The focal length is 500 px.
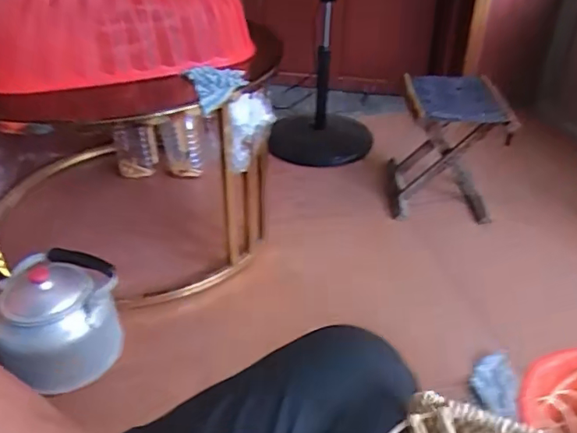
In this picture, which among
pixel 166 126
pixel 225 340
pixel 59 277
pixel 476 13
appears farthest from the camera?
pixel 476 13

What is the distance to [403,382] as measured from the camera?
40.1 cm

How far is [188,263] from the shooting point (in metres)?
1.262

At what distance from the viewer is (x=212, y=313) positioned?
1.132 metres

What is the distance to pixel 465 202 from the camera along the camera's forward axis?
55.98 inches

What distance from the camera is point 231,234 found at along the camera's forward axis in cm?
131.0

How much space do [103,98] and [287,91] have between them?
1.181m

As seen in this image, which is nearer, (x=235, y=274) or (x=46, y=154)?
(x=235, y=274)

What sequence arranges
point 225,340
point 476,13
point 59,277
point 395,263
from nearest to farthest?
1. point 59,277
2. point 225,340
3. point 395,263
4. point 476,13

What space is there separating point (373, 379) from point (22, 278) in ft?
2.559

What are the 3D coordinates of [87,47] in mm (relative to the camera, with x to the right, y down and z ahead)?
(-363, -305, 907)

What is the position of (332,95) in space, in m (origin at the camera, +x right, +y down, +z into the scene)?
(0.191, -0.525, 2.175)

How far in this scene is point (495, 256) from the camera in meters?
1.295

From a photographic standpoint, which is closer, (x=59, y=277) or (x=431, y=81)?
(x=59, y=277)

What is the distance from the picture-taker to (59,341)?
35.21 inches

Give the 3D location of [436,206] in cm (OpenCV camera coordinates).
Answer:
(41.9, -2.8, 142.3)

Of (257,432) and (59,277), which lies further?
(59,277)

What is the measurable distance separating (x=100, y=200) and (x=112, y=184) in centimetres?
6.7

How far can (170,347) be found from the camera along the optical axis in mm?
1078

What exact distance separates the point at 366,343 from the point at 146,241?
957mm

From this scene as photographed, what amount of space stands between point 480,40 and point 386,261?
129.6 cm

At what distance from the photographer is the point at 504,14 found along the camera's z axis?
2.079m

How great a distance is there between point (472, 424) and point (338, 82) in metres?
1.967
